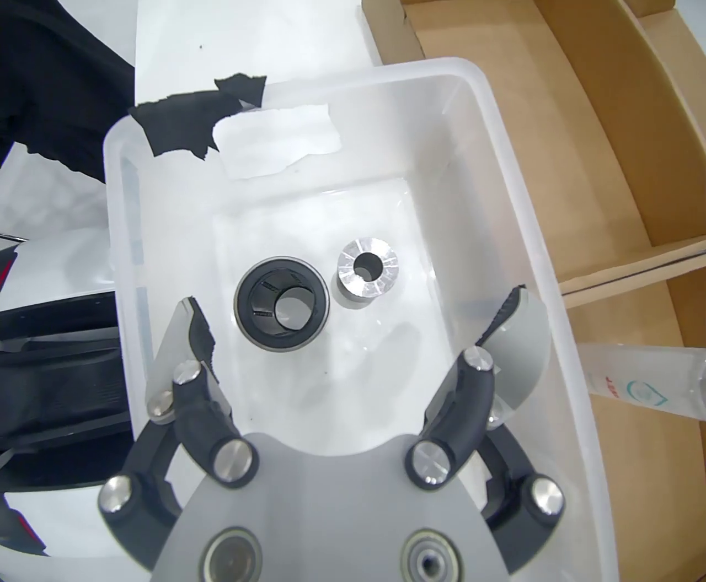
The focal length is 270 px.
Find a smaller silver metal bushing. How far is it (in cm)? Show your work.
Pixel: (367, 270)
Edges: (364, 238), (371, 299)
Span in pixels = √((371 - 364)² + (299 - 238)²) = 61 px
Real span ≈ 3.9 cm
Distance = focal length × real span / span in pixels = 270 × 3.9 / 61 = 17.3 cm
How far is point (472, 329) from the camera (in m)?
0.18
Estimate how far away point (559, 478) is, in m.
0.12
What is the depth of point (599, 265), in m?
0.22
